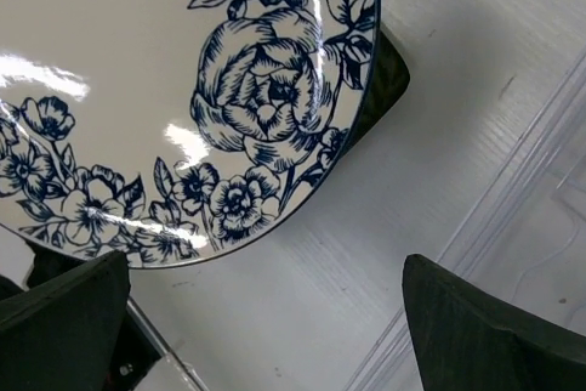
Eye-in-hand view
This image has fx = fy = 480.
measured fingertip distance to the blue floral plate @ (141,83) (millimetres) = 99
